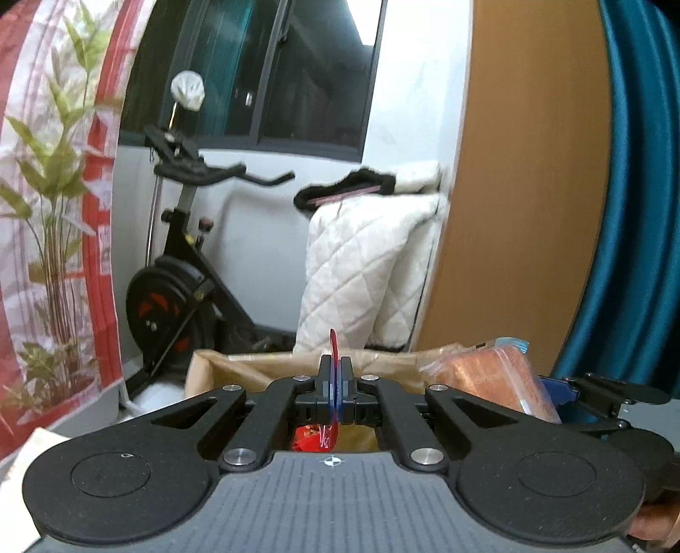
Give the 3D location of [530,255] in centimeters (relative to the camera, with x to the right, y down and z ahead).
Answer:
(34.6, -5.3, 47.9)

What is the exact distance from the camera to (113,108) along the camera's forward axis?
1.980ft

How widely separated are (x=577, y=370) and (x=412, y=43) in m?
1.14

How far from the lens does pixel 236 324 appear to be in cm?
102.7

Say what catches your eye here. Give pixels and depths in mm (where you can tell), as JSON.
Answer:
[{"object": "white quilted cover", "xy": [365, 267], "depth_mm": 674}, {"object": "wooden panel", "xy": [518, 191], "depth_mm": 457}, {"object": "teal curtain", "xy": [638, 212]}, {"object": "open cardboard box", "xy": [238, 370], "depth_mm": 281}, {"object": "thin red snack packet", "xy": [316, 438]}, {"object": "exercise bike", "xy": [178, 272], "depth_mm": 991}]

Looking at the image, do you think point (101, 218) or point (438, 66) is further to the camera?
point (438, 66)

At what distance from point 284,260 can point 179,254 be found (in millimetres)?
404

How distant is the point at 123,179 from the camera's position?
1045mm

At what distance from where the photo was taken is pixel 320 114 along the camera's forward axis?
1.15m

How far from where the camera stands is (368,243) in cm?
68.1

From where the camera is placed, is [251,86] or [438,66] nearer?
[438,66]

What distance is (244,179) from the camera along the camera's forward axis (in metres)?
1.11

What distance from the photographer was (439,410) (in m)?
0.08

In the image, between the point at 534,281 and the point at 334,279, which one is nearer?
the point at 534,281

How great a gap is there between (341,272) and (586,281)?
52.3 cm

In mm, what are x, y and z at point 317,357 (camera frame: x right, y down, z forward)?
(-17, 71, 309)

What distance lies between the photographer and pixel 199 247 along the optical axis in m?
1.00

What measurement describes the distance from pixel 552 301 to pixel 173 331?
1148mm
